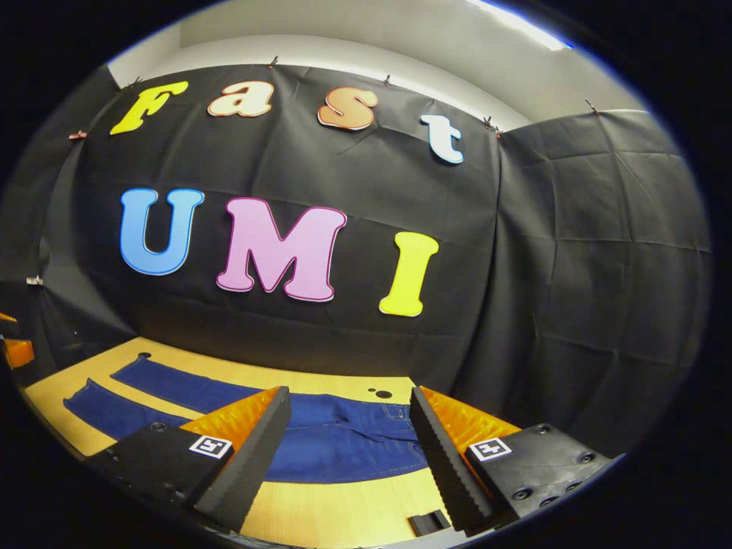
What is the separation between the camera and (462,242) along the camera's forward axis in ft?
2.75

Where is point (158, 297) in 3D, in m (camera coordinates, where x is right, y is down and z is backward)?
(-0.665, 0.081, -0.573)

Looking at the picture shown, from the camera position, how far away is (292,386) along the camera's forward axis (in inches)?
25.12

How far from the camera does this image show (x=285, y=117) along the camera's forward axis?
0.62 meters

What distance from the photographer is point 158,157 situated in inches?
19.97

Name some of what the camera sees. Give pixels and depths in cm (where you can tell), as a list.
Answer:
- black block (430, 523)
- waist (384, 422): 51.8 cm

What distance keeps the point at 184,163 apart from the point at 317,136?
17.79 inches

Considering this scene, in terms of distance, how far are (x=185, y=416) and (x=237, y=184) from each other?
0.72 meters

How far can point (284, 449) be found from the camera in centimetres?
35.0

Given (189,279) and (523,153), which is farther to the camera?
(523,153)

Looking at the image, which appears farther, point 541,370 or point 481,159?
point 481,159

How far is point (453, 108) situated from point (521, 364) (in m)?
1.27

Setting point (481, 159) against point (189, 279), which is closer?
point (189, 279)

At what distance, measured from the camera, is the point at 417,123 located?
0.77 meters

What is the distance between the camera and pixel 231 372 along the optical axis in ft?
2.04

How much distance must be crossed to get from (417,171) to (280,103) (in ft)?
1.84

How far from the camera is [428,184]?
0.78m

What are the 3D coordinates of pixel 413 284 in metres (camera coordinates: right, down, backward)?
(0.154, 0.034, -0.774)
